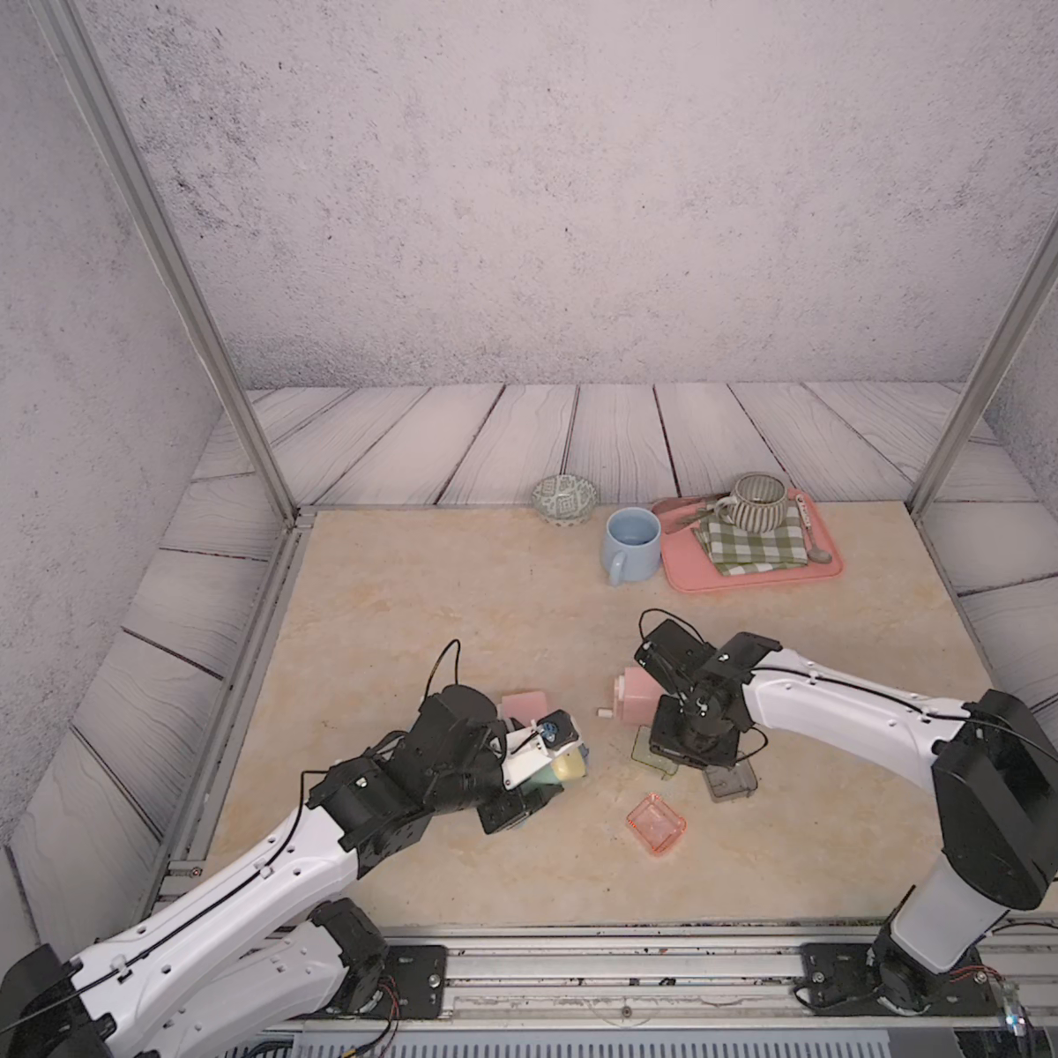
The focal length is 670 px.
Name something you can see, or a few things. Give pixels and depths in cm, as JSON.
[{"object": "green checkered cloth", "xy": [732, 551], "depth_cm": 114.7}, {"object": "metal spoon", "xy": [818, 557], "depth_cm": 114.4}, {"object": "pink serving tray", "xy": [685, 567], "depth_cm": 114.0}, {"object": "red transparent tray", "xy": [651, 818], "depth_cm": 87.0}]
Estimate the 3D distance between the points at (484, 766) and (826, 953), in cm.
45.9
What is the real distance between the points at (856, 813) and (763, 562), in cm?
41.8
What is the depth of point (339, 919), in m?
0.669
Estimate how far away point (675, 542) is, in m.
1.180
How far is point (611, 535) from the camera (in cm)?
108.2
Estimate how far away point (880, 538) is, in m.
1.194
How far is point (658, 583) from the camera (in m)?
1.122
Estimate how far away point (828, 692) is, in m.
0.560
